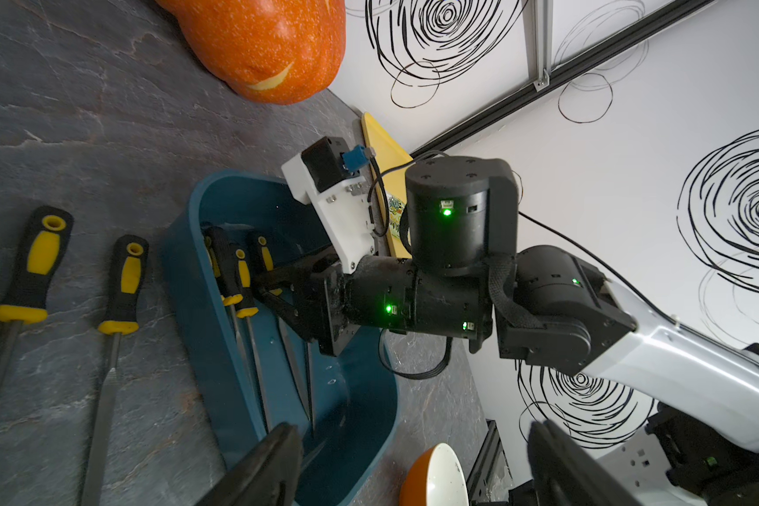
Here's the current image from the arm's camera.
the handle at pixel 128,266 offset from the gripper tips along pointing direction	11 centimeters
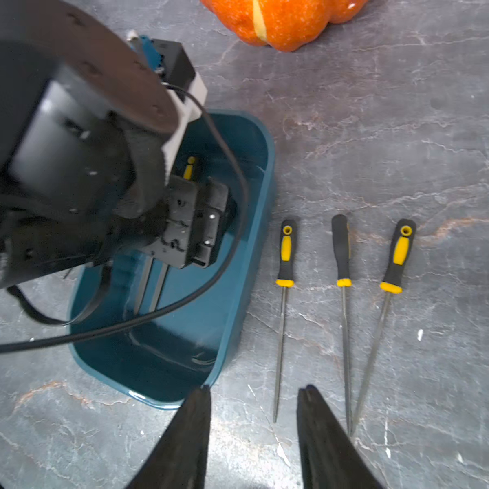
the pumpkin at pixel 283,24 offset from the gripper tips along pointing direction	26 centimeters
